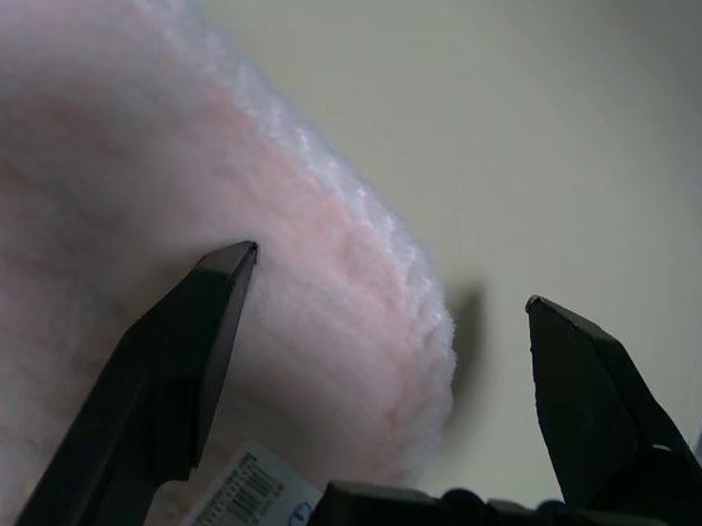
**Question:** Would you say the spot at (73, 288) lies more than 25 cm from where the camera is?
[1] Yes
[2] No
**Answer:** 2

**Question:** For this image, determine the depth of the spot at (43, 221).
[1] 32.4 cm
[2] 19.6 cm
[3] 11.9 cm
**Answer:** 3

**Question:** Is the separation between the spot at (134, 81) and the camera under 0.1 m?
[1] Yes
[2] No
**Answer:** 2

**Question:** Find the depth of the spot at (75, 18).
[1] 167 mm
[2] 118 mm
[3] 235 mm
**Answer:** 2

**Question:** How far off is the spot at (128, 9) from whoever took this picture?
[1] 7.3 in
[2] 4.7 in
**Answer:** 2

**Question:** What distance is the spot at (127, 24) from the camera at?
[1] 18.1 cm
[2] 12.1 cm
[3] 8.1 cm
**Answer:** 2

